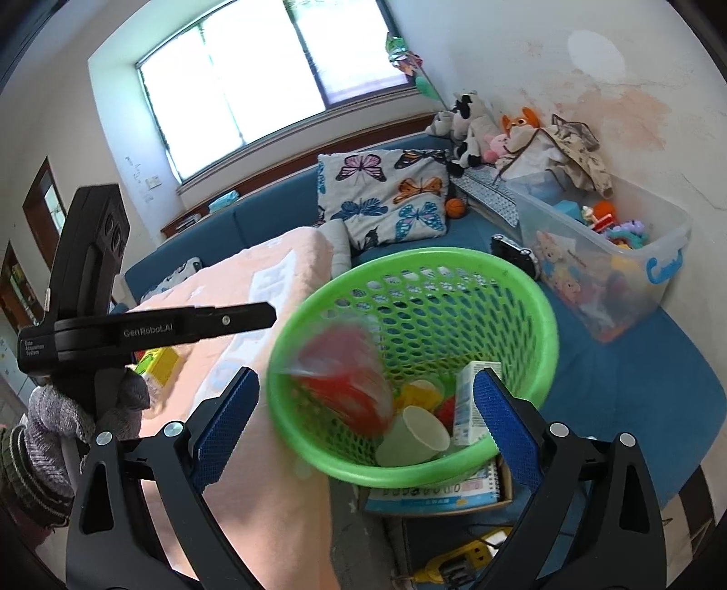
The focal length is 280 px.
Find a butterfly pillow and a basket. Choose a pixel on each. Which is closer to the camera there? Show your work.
Butterfly pillow: pixel (381, 199), depth ≈ 112.2 cm
Basket: pixel (411, 358), depth ≈ 41.7 cm
Depths: 41.7 < 112.2
Answer: basket
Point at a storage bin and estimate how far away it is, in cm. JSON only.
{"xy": [604, 268], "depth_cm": 35.8}
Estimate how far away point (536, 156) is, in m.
0.656
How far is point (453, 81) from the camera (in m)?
1.091
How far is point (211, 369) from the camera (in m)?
0.305
